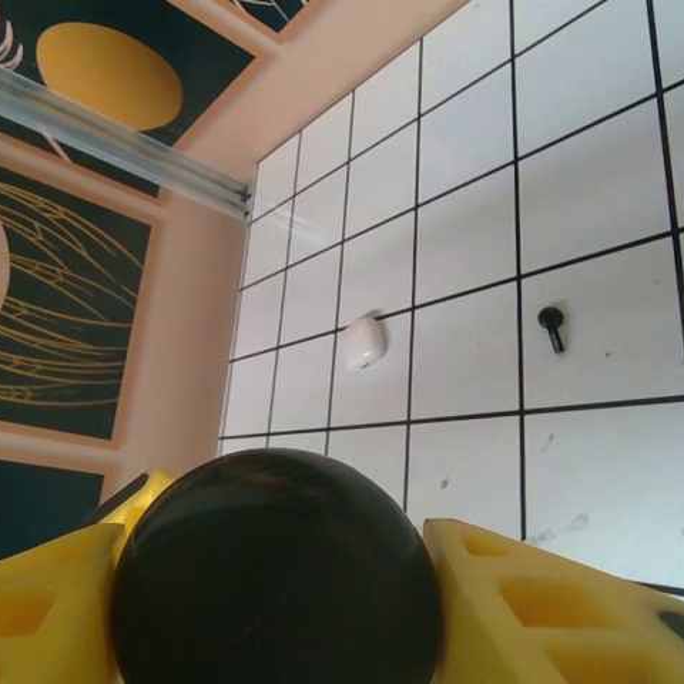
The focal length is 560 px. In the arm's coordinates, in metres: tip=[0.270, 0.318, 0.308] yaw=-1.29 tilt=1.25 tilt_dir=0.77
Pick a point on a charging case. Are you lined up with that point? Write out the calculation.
Charging case: pixel (278, 572)
Where the gripper would land if lowered straight down: (275, 555)
Gap right in the picture ≈ 0.016 m
Gap up in the picture ≈ -0.006 m
Picture right, in the arm's axes = (cos(yaw), sin(yaw)) = (cos(-1.29), sin(-1.29)) = (0.277, -0.961)
Picture up, in the arm's axes = (-sin(yaw), cos(yaw)) = (0.961, 0.277)
Move = gap right × picture right + gap up × picture up = 0.016 × (0.277, -0.961) + (-0.006) × (0.961, 0.277) = (-0.001, -0.017) m
Goal = tip + move = (0.270, 0.318) + (-0.001, -0.017) = (0.269, 0.301) m
Length of the move = √((-0.001)² + (-0.017)²) = 0.017 m
Lined up (within 0.02 m)? 0.017 < 0.02, so yes
